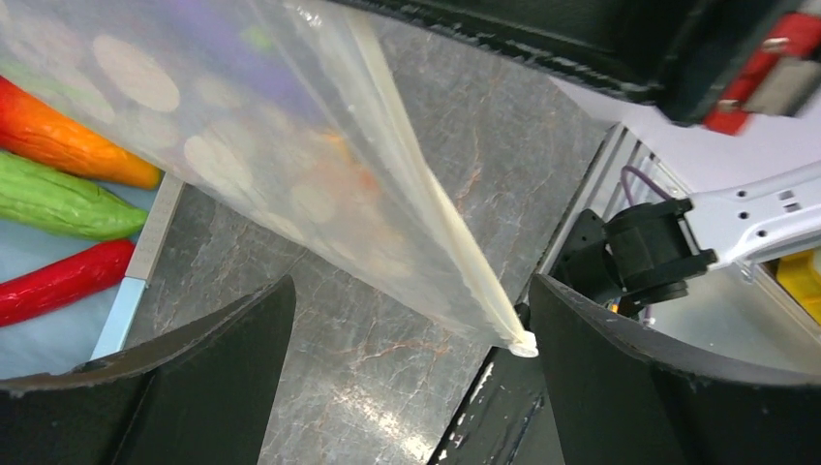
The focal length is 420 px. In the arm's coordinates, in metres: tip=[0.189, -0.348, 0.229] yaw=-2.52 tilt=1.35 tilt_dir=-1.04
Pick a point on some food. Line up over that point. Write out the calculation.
Food: at (55, 202)
Spot straight below the gripper: (304, 368)
Gap right in the image ≈ -0.175 m
Gap up in the image ≈ 0.086 m
Image right, in the arm's axes = (cos(yaw), sin(yaw)) = (cos(-2.52), sin(-2.52)) = (-0.813, -0.582)
Image up, in the arm's axes = (-sin(yaw), cos(yaw)) = (0.582, -0.813)
Move = gap right × image right + gap up × image up = -0.175 × (-0.813, -0.582) + 0.086 × (0.582, -0.813) = (0.192, 0.032) m
Goal = tip + move = (0.189, -0.348) + (0.192, 0.032) = (0.381, -0.316) m
Length of the move = √(0.192² + 0.032²) = 0.195 m
Lined up before the move (within 0.02 m)? 0.195 ≥ 0.02, so no
